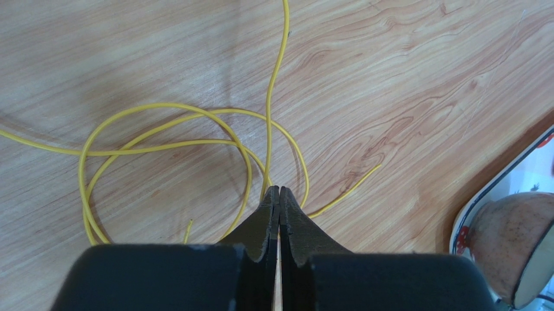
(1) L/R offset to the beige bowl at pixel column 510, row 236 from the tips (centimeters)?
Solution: right by 22 cm
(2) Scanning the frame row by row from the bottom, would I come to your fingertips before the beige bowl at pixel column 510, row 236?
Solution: no
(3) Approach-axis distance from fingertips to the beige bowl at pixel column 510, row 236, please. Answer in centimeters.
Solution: 4 cm
